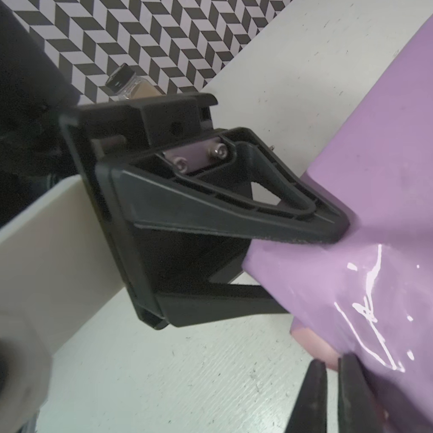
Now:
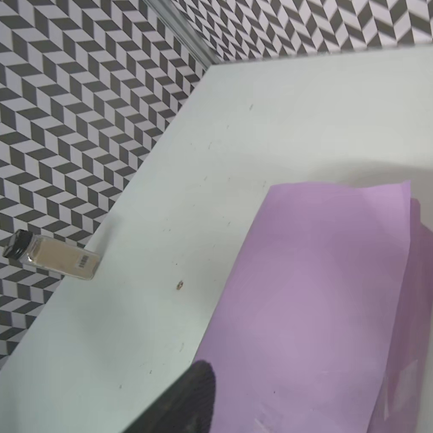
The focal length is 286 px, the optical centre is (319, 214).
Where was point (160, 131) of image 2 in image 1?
[267, 21]
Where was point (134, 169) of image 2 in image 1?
[233, 58]
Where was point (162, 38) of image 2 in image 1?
out of view
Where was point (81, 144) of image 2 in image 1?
[192, 11]
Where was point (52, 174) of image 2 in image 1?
[161, 34]
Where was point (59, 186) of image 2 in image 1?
[164, 49]
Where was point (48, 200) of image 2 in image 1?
[153, 60]
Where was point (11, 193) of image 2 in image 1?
[124, 40]
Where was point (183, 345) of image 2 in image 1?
hidden
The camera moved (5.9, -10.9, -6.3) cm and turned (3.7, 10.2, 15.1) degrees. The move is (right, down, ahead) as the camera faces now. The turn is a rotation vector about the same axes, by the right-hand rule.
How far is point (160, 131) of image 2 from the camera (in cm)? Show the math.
In image 1: (267, 21)
Lens distortion: small, but non-square pixels can throw off triangulation
Depth ≈ 65.8 cm
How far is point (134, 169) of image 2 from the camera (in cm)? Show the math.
In image 1: (233, 58)
Lens distortion: small, but non-square pixels can throw off triangulation
Depth ≈ 63.8 cm
